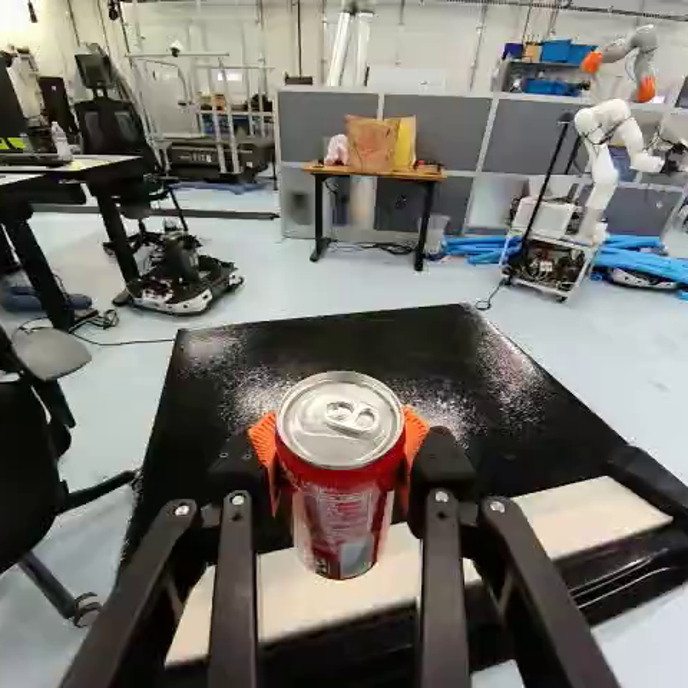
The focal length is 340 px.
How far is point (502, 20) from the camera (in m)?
5.439
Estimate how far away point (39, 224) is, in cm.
352.9
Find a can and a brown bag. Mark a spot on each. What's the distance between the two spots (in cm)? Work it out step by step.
Can: at (341, 430), depth ≈ 14.1 cm
Brown bag: at (373, 136), depth ≈ 227.7 cm
Difference across the image ≈ 152.5 cm
Depth difference = 227.7 − 14.1 = 213.6 cm
Total distance = √(difference across the image² + depth difference²) = √(152.5² + 213.6²) = 262.5 cm
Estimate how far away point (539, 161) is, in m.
2.703
